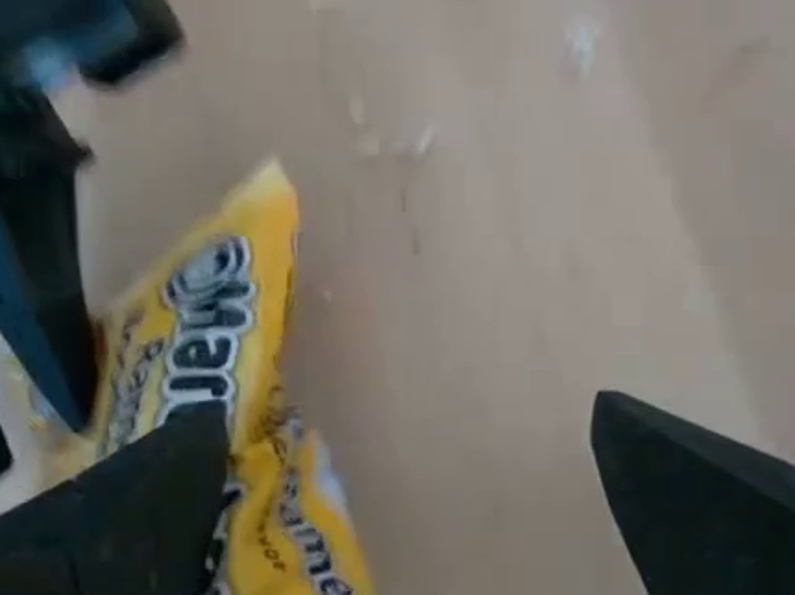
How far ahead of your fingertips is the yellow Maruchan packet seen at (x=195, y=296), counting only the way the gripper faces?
4 centimeters
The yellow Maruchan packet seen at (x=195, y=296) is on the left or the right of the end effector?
left
